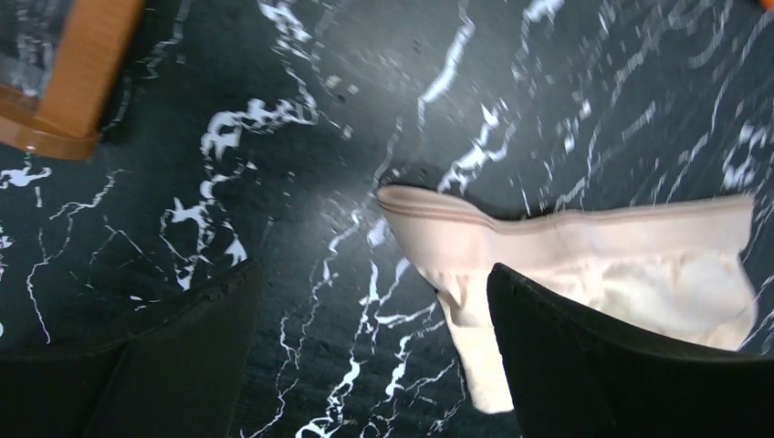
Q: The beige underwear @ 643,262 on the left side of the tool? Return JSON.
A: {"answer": false}
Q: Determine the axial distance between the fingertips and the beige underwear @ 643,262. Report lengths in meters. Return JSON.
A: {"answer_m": 0.065}
